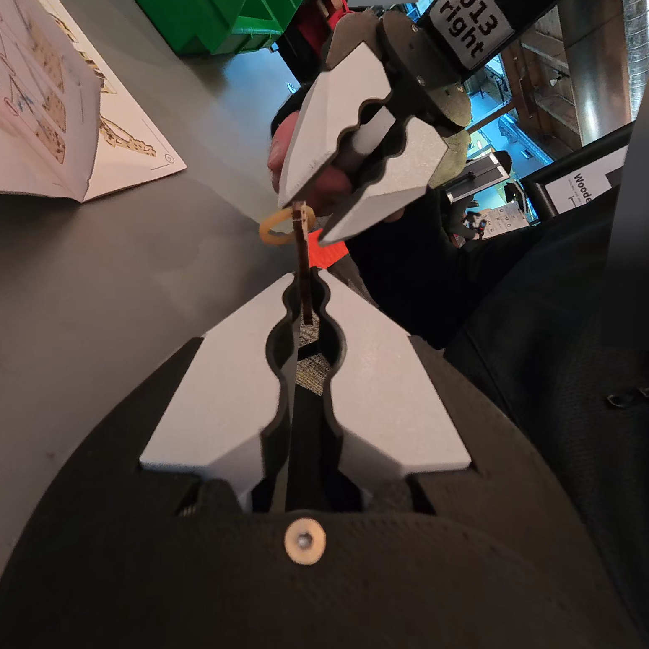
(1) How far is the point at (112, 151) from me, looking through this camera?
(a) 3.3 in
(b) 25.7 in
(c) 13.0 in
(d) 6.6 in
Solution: (d)
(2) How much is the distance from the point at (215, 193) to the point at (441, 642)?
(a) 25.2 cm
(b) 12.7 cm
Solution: (a)
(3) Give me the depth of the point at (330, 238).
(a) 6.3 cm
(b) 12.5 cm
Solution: (b)
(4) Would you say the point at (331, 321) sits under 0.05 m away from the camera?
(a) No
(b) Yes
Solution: (a)
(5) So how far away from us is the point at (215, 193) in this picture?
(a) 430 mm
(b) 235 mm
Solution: (b)
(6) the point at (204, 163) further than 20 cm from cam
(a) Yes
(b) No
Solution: (a)
